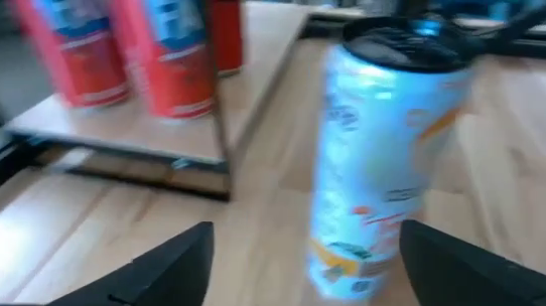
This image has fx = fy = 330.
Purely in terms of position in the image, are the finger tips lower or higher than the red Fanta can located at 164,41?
Lower.
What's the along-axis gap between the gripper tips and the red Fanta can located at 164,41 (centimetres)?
15.2 centimetres.
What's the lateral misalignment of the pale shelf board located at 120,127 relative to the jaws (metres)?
Left 0.145 metres.
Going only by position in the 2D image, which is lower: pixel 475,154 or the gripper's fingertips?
The gripper's fingertips.
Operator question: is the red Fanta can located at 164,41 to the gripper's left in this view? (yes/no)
Yes.
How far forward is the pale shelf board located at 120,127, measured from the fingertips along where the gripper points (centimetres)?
17.5 centimetres.
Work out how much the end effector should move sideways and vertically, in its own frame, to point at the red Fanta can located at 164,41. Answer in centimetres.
Left 9.3 centimetres; up 6.9 centimetres.
